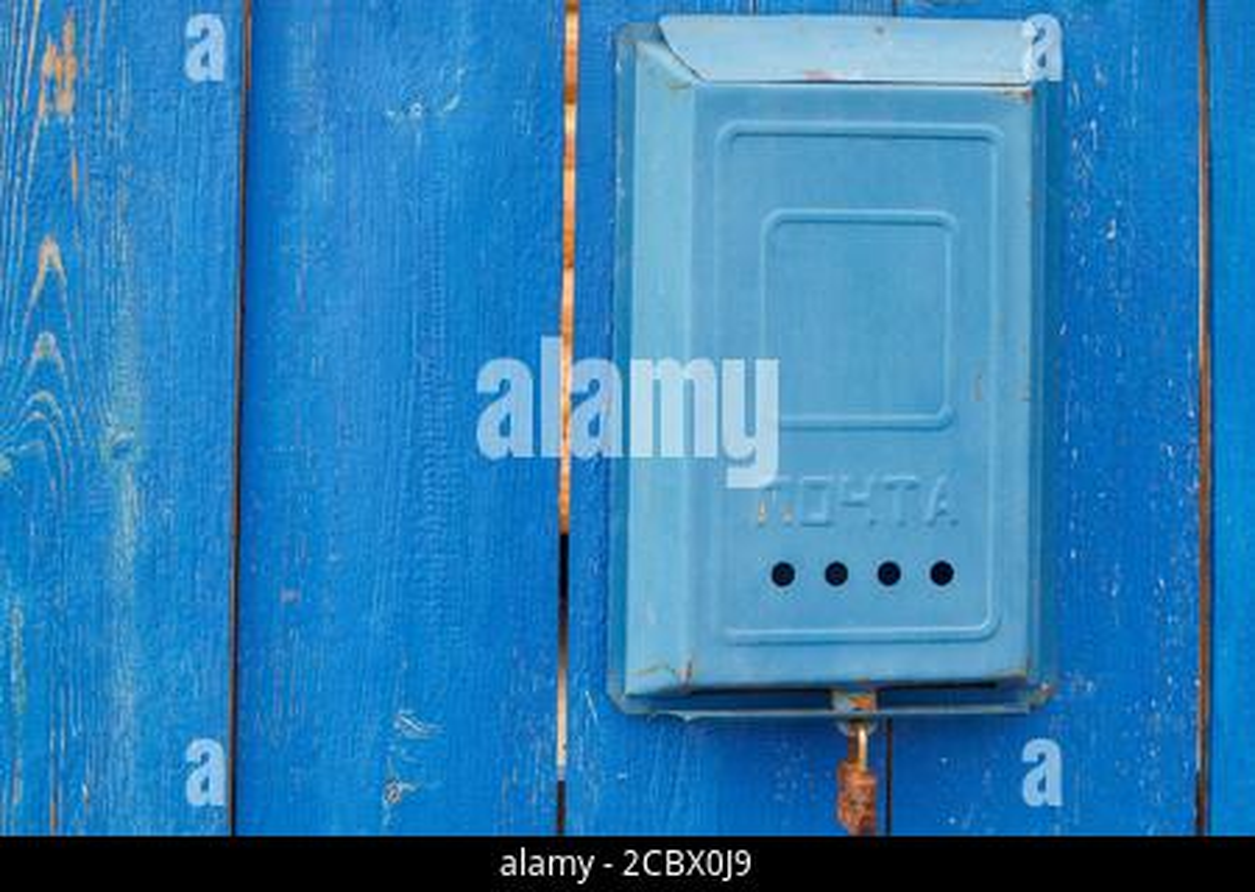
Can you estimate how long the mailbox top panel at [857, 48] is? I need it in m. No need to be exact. 0.2 m
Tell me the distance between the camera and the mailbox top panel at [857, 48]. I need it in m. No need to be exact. 1.4 m
